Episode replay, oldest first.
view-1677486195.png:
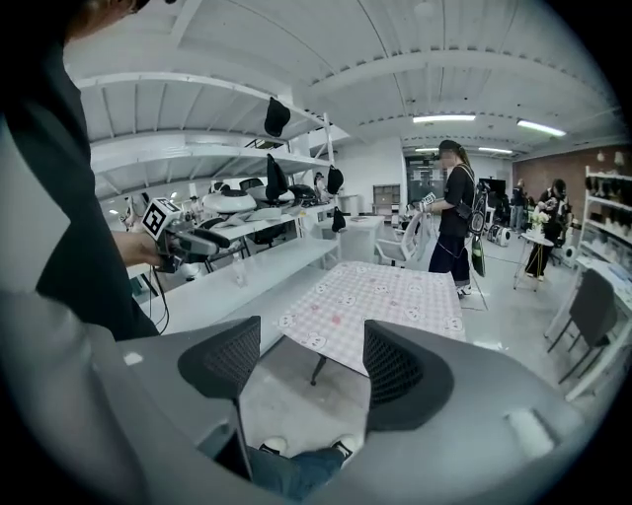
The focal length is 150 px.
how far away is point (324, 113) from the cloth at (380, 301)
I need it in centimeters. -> Roughly 172.0 centimetres.
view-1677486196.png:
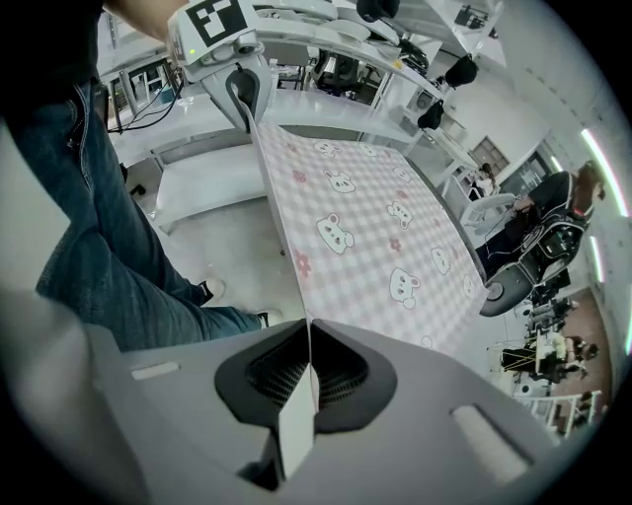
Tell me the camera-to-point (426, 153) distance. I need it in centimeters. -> Close to 207.9 centimetres.
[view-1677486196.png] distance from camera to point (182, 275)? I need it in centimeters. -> That's 74.2 centimetres.
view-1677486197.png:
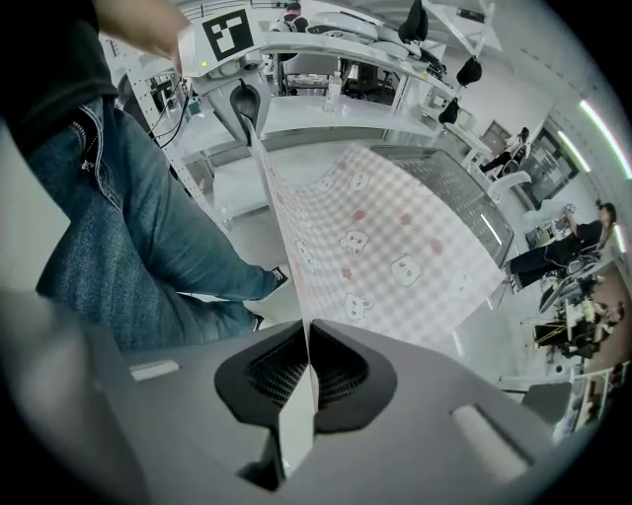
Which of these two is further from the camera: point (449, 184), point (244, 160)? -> Point (244, 160) is the farther one.
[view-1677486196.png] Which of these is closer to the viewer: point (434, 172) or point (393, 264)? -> Point (393, 264).
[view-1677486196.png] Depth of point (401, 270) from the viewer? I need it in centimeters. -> 23.6 centimetres.
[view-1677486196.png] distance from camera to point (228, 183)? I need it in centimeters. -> Its depth is about 87.8 centimetres.
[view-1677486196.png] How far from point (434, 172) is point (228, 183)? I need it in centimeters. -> Around 317.4 centimetres.
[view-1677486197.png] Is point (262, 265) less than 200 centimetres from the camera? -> Yep.
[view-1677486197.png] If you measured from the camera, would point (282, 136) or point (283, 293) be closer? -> Looks like point (283, 293).
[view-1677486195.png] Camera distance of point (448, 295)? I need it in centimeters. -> Roughly 53.9 centimetres.
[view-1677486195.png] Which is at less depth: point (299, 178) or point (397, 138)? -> I'd say point (299, 178).
